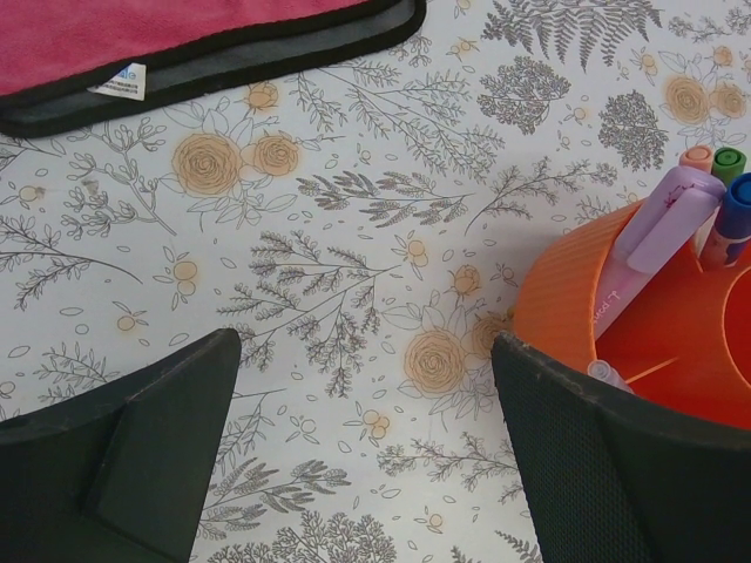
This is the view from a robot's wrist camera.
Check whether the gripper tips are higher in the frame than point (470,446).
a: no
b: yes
b
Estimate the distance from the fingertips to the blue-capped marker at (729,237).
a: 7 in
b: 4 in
a
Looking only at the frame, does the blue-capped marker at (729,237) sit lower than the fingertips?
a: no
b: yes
a
